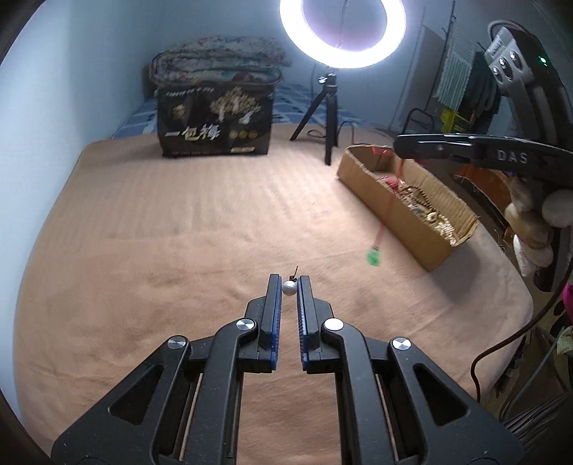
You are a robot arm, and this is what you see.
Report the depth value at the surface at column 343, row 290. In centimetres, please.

Close to 24.2 centimetres.

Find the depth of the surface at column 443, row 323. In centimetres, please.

21.6 centimetres or so.

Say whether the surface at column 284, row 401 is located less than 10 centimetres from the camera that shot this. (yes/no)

no

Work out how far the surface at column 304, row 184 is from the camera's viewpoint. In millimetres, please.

The depth is 385 millimetres.

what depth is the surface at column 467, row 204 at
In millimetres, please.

Its depth is about 1192 millimetres.

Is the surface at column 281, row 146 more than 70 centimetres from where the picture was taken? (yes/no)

no

